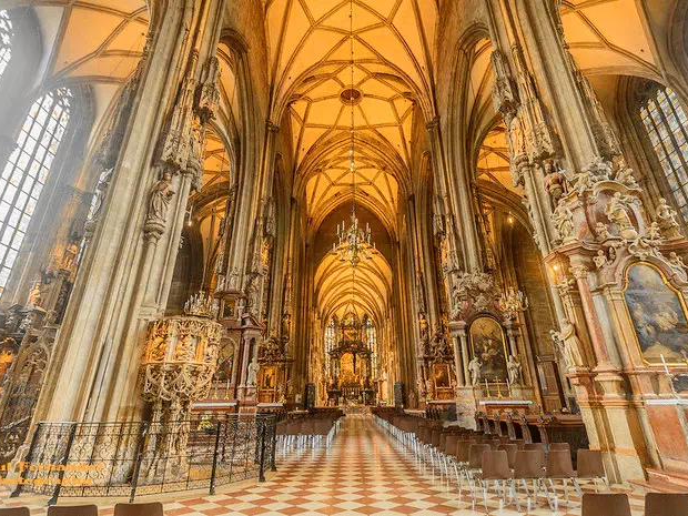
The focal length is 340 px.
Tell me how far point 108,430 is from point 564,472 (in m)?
6.62

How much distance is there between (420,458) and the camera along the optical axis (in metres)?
7.49

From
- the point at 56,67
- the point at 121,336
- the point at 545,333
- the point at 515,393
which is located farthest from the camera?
the point at 545,333

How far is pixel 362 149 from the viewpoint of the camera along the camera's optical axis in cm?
2500

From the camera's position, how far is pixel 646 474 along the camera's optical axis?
469 centimetres

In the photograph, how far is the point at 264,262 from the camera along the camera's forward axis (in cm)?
1605

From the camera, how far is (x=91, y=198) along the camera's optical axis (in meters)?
15.6

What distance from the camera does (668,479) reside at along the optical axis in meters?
4.14

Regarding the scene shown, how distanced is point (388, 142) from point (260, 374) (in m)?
17.3

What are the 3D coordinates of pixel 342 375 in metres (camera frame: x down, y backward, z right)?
(15.20, -43.68, -0.15)

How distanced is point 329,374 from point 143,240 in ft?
129

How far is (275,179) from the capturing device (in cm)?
2109

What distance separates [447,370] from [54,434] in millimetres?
15018

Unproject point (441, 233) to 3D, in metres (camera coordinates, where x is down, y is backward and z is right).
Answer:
(-1.13, -15.47, 4.50)

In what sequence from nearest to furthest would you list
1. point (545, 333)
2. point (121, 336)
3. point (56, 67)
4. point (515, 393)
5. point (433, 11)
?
point (121, 336) < point (515, 393) < point (56, 67) < point (433, 11) < point (545, 333)

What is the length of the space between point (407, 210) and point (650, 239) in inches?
691

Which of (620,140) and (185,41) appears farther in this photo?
(620,140)

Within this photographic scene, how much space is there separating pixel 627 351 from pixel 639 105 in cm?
1450

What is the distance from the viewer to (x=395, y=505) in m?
4.18

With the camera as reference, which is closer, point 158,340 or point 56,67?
point 158,340

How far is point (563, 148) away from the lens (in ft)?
24.0

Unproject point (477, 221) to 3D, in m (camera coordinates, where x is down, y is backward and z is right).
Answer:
(-1.58, -14.39, 5.77)

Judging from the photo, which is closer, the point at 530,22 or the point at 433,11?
the point at 530,22
